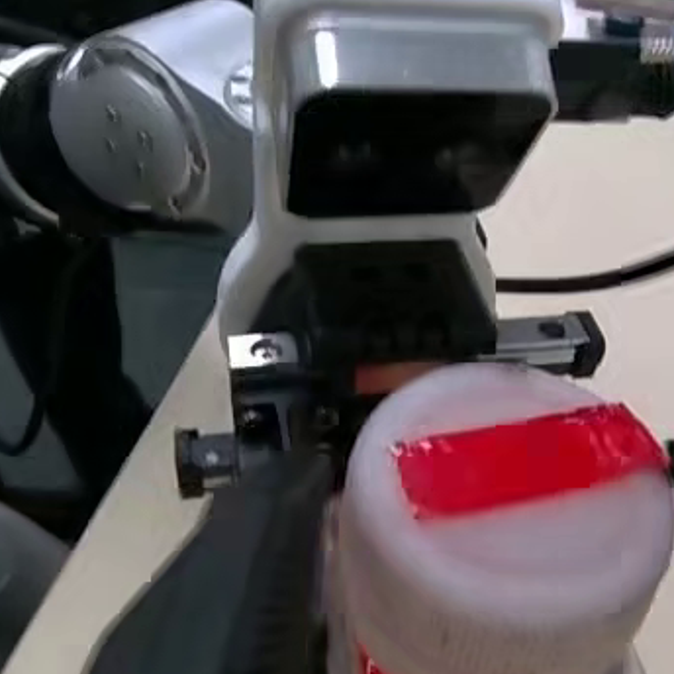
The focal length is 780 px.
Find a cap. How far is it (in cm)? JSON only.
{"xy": [504, 482], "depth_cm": 9.7}
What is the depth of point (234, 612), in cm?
6.8
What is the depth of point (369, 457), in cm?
9.9
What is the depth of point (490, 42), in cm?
11.8
